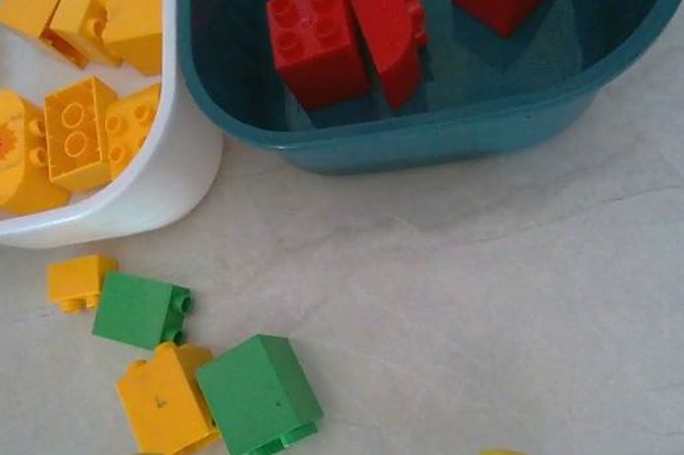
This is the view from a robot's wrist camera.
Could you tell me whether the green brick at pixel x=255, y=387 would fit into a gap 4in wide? Yes
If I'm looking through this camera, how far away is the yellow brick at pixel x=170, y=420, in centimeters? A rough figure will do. Around 21cm
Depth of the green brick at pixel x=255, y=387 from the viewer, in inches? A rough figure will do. Around 8in
